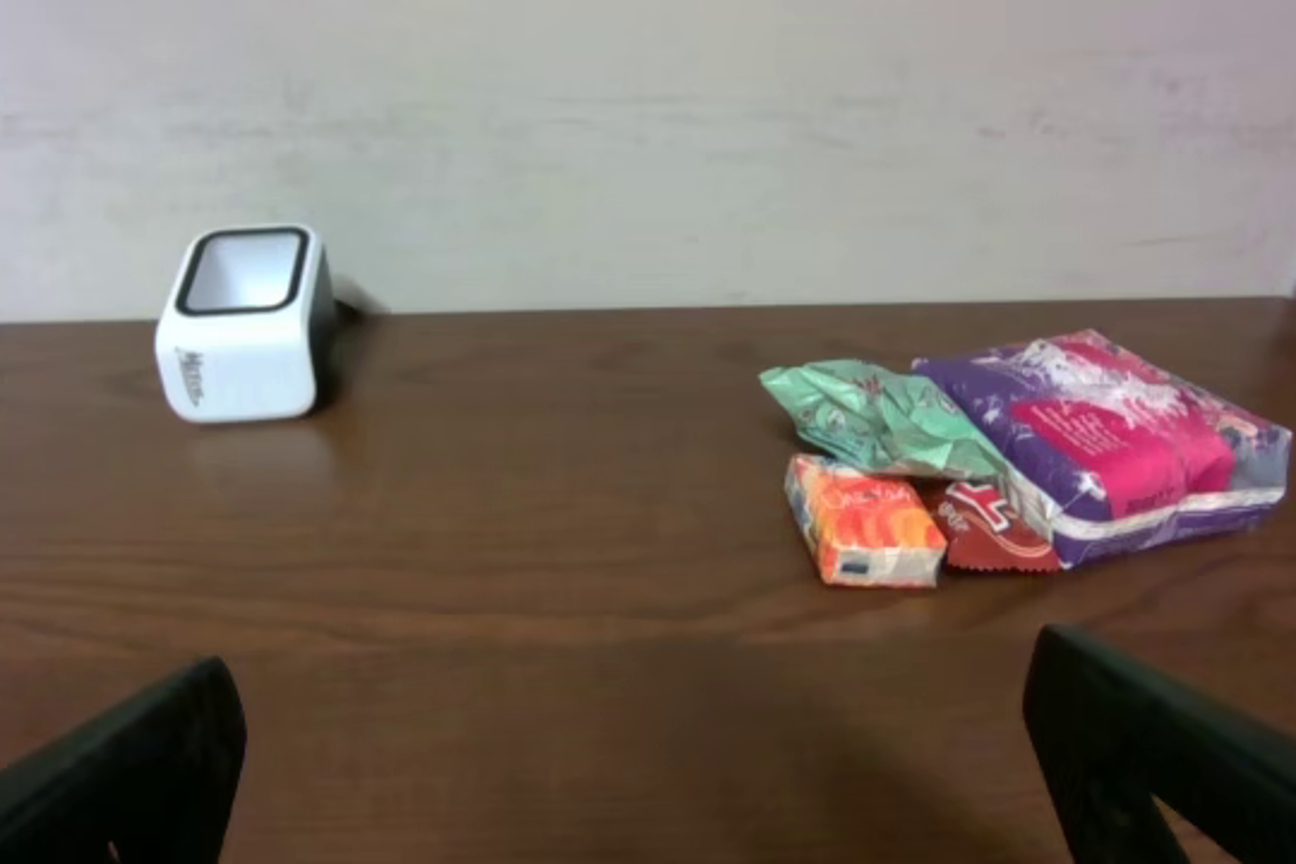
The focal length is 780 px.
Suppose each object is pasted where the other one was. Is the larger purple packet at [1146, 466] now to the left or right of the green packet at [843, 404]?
left

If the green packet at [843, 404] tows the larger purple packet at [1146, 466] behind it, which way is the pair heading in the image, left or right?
left

